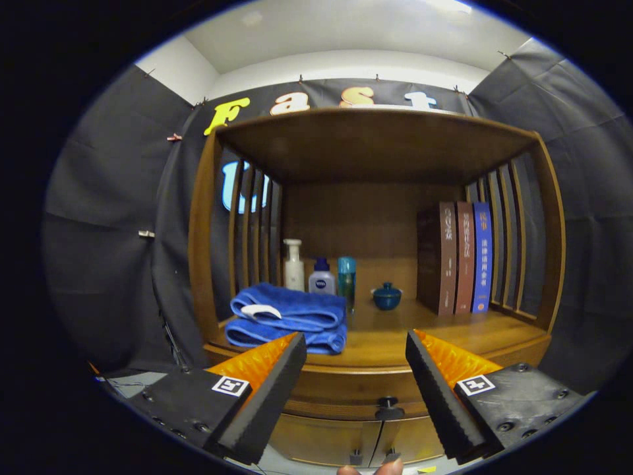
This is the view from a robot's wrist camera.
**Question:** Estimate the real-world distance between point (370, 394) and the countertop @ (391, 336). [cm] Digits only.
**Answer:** 13

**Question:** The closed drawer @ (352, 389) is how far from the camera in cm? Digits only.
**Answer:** 21

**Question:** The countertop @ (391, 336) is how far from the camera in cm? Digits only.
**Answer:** 30

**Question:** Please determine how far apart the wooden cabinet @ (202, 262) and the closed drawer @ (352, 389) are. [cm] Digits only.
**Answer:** 28

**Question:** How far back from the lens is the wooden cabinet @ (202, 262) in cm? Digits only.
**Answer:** 29

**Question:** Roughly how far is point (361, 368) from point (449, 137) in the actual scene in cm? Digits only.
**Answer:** 42

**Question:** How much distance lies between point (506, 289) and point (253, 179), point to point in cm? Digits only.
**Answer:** 60

